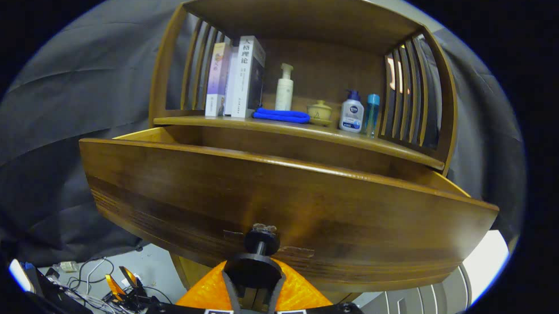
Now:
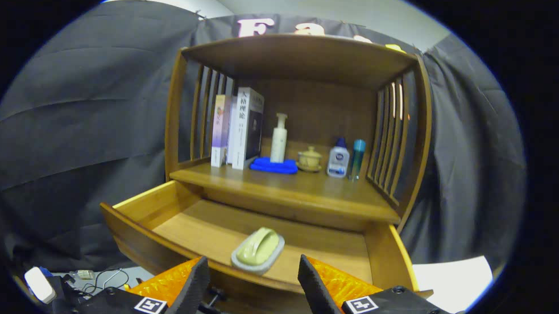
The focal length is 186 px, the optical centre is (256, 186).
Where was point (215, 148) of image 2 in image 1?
[211, 96]
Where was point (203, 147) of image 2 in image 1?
[196, 99]
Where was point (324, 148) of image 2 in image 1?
[334, 104]
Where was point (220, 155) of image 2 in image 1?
[217, 103]
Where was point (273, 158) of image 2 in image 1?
[278, 108]
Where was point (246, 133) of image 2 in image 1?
[249, 80]
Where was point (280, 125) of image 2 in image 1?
[285, 76]
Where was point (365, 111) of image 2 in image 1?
[373, 72]
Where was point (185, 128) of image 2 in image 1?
[173, 97]
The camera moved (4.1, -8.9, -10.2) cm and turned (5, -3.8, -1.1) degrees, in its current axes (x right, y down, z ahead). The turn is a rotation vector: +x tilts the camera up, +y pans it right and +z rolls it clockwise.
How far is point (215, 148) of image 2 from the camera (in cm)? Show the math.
In image 1: (211, 96)
Lens distortion: too large to triangulate
Depth by eye ~ 51.2 cm
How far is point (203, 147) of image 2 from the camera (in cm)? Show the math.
In image 1: (196, 99)
Lens distortion: too large to triangulate
Depth by eye ~ 54.0 cm
